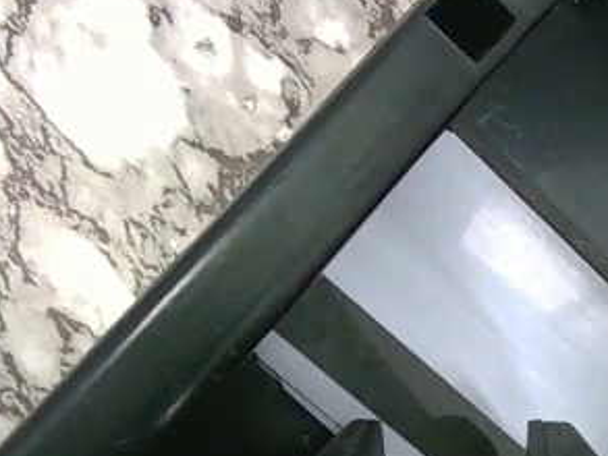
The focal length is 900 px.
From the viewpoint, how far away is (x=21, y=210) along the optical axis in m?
0.156

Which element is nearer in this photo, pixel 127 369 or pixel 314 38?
pixel 127 369

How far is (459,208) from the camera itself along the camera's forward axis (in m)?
0.167

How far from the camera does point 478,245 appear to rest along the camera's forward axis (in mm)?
166

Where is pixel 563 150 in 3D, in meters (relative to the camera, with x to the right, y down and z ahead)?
(0.043, -0.013, 0.147)

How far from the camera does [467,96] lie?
0.310 feet

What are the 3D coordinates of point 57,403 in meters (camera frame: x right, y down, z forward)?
(-0.022, 0.016, 0.087)

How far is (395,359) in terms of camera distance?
16.0cm

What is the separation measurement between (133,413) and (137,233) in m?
0.073

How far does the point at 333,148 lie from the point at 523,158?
76 mm

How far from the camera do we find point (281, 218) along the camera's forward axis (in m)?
0.091

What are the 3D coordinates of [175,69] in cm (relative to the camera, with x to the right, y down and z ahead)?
(-2.1, -2.6, 16.4)

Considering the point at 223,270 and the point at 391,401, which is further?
the point at 391,401

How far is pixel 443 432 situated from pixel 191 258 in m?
0.086

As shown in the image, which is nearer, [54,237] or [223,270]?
[223,270]

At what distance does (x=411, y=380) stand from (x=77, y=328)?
5.6 cm

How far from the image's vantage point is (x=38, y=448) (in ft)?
0.282

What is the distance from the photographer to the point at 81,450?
86 millimetres

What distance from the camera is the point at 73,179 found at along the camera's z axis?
0.158 meters

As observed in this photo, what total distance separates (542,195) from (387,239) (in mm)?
30
